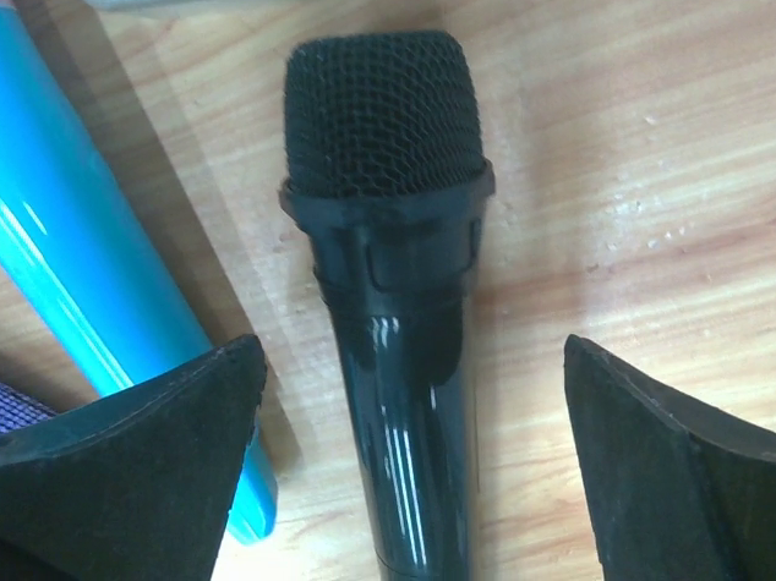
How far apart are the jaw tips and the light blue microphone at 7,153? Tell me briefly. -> Right now, the light blue microphone at 7,153 is 4.2 inches from the gripper tips.
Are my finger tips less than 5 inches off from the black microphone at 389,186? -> Yes
